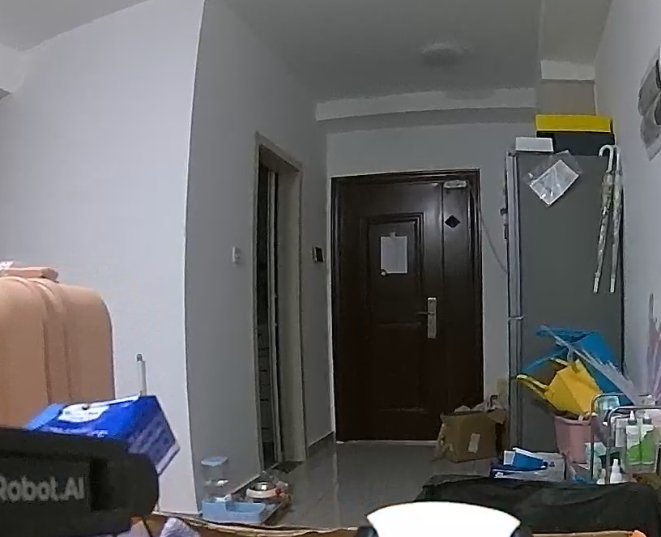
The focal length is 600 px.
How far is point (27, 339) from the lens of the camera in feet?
1.281

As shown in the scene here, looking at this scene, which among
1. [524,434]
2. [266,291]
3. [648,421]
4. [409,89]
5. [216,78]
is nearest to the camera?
[648,421]

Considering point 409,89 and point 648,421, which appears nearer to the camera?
point 648,421

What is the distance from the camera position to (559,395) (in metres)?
2.307

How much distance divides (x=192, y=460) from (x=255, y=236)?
1.447 m

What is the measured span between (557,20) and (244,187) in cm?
194.4

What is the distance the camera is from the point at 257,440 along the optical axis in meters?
3.384

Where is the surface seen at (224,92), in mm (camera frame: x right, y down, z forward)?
(-585, -954, 3128)

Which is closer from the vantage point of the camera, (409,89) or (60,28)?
(60,28)

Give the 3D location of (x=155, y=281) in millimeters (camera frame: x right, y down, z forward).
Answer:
(-821, 34, 2753)

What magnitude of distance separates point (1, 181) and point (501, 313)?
3.607 meters

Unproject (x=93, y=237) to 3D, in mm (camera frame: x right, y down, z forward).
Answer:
(-1186, -198, 2865)

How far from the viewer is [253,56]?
3.482m

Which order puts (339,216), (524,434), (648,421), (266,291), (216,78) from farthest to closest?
1. (339,216)
2. (266,291)
3. (216,78)
4. (524,434)
5. (648,421)

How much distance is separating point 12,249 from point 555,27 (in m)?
3.170

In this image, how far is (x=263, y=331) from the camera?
3.730 m

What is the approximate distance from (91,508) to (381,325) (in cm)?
464.4

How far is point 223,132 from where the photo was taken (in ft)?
10.260

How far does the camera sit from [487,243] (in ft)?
14.892

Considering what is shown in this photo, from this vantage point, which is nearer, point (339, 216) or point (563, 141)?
point (563, 141)

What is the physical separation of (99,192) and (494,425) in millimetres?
2869

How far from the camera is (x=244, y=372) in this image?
331.1 centimetres

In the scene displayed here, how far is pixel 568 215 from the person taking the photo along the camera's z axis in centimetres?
271.6
